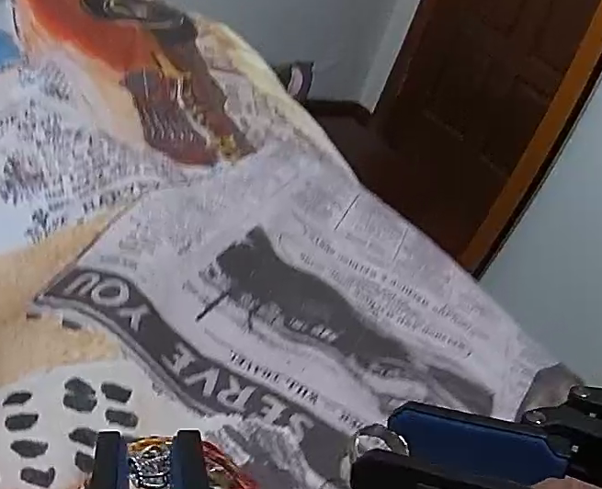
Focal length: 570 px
[request] distance camera the spot at [271, 368]
In cm, please.
[reply] approx. 23.1 cm
[request] i need the depth for the spot at [500, 249]
In cm, please.
[reply] approx. 134.0 cm
[request] What's the distance from my viewpoint to the spot at [5, 40]? In cm, please.
[reply] approx. 58.8 cm
